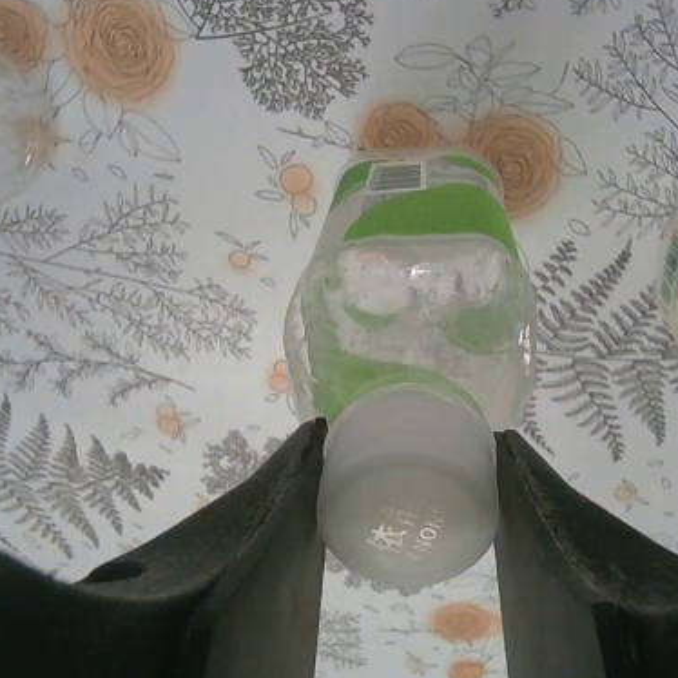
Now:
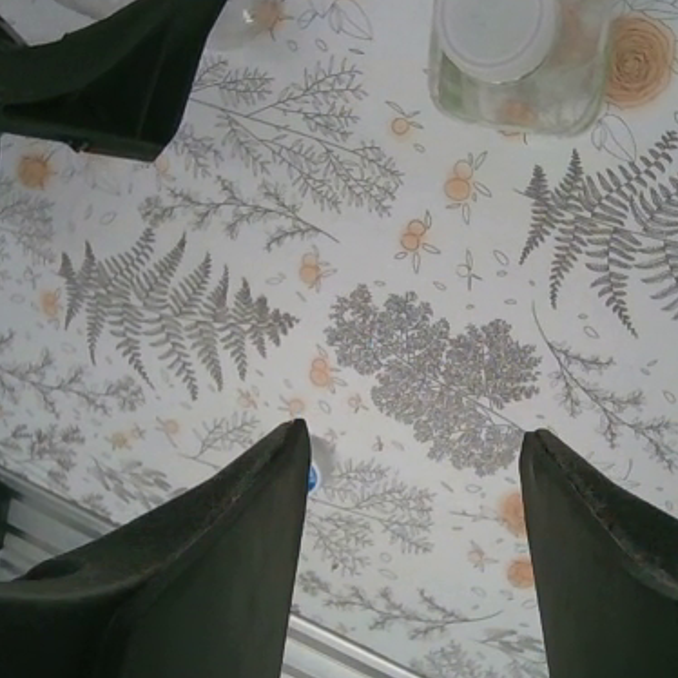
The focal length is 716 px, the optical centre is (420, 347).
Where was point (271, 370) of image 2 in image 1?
[150, 523]
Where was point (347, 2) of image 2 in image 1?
[137, 117]
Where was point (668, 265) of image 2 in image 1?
[579, 382]
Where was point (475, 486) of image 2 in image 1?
[402, 605]
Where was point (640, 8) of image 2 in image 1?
[513, 101]
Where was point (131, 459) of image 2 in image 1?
hidden
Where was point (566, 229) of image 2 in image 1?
hidden
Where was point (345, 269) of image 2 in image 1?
[210, 417]
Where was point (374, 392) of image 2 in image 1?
hidden
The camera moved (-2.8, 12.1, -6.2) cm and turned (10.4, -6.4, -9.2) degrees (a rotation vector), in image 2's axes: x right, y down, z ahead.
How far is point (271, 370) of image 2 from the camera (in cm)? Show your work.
In image 1: (150, 523)
Lens distortion: small
Corrected for the turn = (150, 523) rotated by (-10.4, 6.4, 9.2) degrees = (190, 617)
Disparity in y = 617 − 370 = 247 px
Pixels from centre = 617 − 347 = 270 px
Depth = (focal length × move down − pixels from centre × move ahead) / disparity = (716 × 12.1 − 270 × (-6.2)) / 247 = (8663.6 − (-1674)) / 247 = 10337.6 / 247 = 41.9 cm
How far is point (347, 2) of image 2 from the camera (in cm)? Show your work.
In image 1: (137, 117)
Lens distortion: small
Corrected for the turn = (137, 117) rotated by (-10.4, 6.4, 9.2) degrees = (263, 226)
Disparity in y = 226 − 2 = 224 px
Pixels from centre = 226 − 347 = -121 px
Depth = (focal length × move down − pixels from centre × move ahead) / disparity = (716 × 12.1 − (-121) × (-6.2)) / 224 = (8663.6 − 750.2) / 224 = 7913.4 / 224 = 35.3 cm
